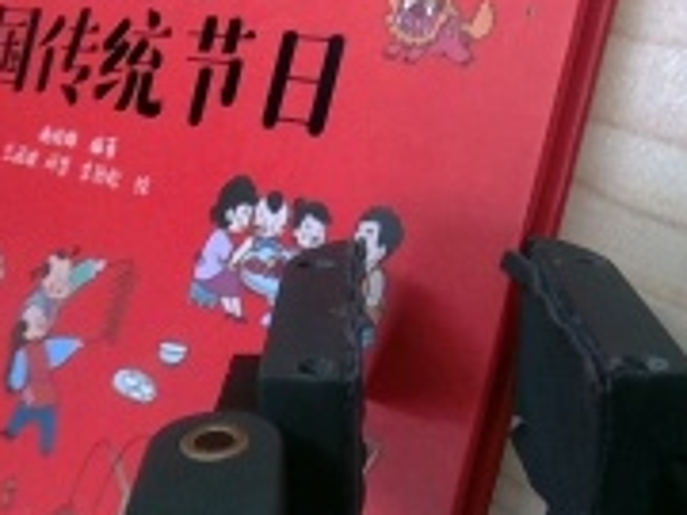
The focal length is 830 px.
Is pixel x=82, y=448 more remote from the camera than pixel x=570, y=387? yes
Of the cover @ x=143, y=89 and pixel x=482, y=112, which has the smaller depth? pixel x=482, y=112
If I'm looking through this camera, how far away is pixel x=5, y=303? approx. 162 millimetres
